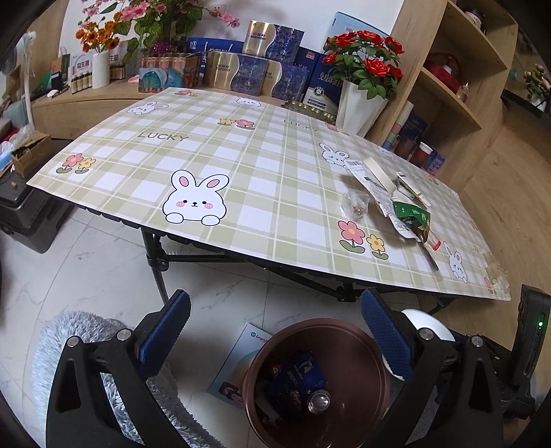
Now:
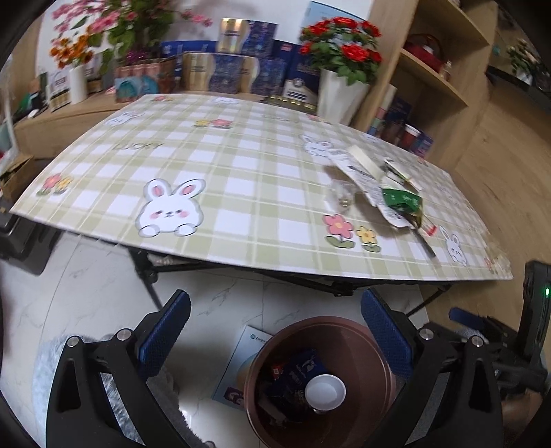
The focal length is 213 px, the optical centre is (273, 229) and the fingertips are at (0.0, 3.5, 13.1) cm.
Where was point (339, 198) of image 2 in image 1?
[353, 206]
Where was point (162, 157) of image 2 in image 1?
[187, 150]
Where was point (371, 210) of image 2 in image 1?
[382, 220]
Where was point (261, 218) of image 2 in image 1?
[281, 217]
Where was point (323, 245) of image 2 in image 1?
[337, 248]
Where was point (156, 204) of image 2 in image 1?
[182, 193]
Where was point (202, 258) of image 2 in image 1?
[225, 248]
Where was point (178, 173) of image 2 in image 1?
[203, 167]
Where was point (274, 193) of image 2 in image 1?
[294, 195]
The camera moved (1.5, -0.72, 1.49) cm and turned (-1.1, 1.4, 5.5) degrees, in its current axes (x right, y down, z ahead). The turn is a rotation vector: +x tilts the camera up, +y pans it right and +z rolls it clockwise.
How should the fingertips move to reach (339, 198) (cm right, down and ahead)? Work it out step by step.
Same point in image 1: (353, 206)
Lens distortion: small
With the camera's turn undone = (353, 206) rotated by (1.1, -1.4, -5.5) degrees = (345, 195)
Disparity in x = 345 - 339 = 6 px, too small to triangulate
Depth: about 27.1 cm
Right of the camera: about 8.7 cm
Down from the camera: about -4.1 cm
From the fingertips = (right, down, depth) - fingertips = (8.7, -4.1, 27.1) - (0.0, 3.5, 13.1) = (8.7, -7.6, 14.0) cm
Is that point where the fingertips would close? no
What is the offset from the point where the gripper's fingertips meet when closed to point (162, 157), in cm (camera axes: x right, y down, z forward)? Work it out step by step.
Same point in image 1: (187, 150)
Lens distortion: too large to triangulate
Depth: about 26.8 cm
Right of the camera: about -16.4 cm
Down from the camera: about -10.6 cm
From the fingertips = (right, down, depth) - fingertips = (-16.4, -10.6, 26.8) - (0.0, 3.5, 13.1) = (-16.4, -14.1, 13.7) cm
Is that point where the fingertips would close? no
